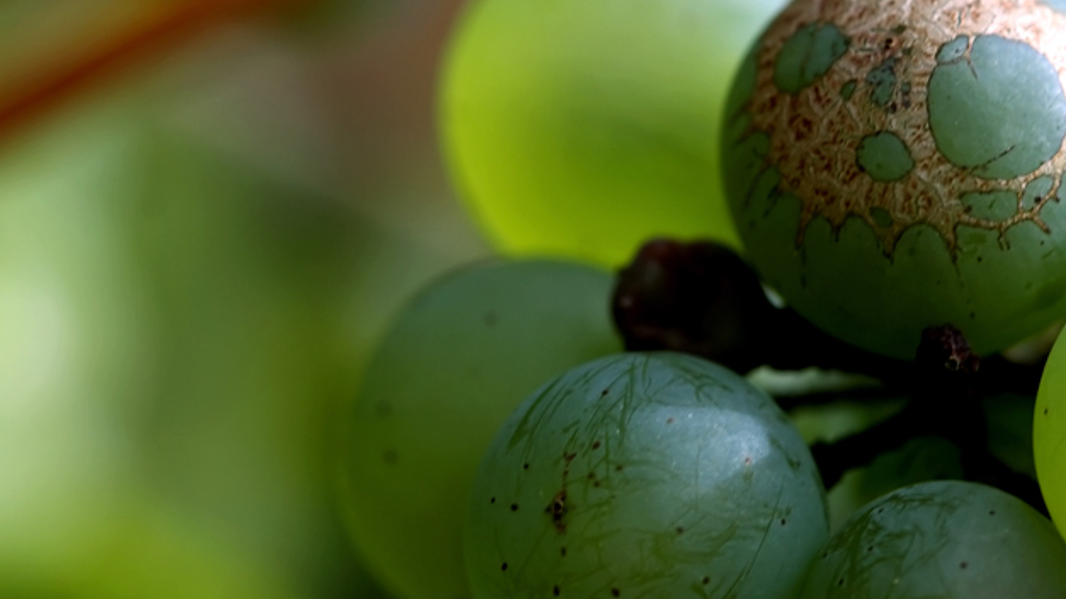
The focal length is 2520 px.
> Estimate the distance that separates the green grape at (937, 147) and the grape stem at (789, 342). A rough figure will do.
It comes to 0.01 m.
